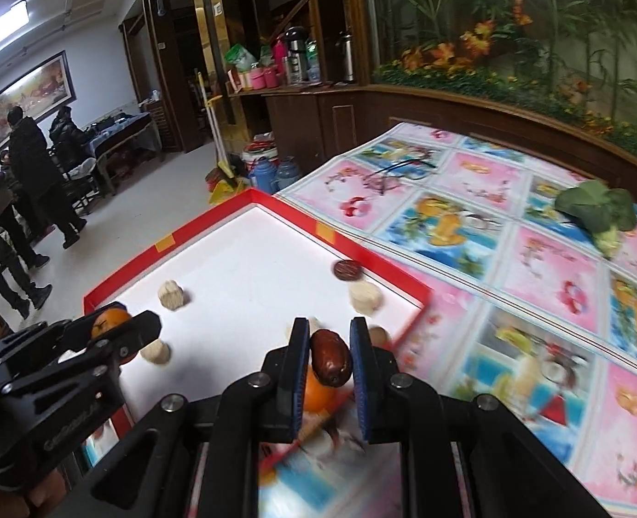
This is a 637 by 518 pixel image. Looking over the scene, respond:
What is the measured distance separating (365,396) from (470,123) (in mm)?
1257

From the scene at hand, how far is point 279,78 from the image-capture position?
1.524 metres

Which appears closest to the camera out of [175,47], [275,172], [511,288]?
[511,288]

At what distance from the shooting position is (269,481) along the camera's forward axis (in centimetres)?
14.5

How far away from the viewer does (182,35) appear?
8.496 feet

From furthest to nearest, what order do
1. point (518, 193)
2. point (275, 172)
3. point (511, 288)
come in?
point (275, 172) → point (518, 193) → point (511, 288)

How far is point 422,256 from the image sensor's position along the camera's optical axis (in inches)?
11.12

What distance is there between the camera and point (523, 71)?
29.04 inches

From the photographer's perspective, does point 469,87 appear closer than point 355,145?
Yes

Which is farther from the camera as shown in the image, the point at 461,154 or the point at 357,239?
the point at 461,154

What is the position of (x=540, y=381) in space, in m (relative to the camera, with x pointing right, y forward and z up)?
(0.177, 0.159, -0.099)

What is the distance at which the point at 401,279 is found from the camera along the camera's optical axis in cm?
23.6

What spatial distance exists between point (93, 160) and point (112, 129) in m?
0.487

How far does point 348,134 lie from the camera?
1.410 meters

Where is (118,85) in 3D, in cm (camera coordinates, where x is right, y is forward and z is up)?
(-334.5, 314.8, 284.1)

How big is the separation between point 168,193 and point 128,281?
99.43 inches

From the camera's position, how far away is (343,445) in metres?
0.161

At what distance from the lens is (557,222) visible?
291 mm

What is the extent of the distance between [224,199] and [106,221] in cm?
145.7

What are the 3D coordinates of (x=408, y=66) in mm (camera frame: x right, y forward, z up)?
(420, 1062, 908)

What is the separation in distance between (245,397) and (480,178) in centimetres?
45.2

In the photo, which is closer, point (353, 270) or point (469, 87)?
point (353, 270)

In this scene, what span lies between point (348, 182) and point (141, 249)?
1.898 m
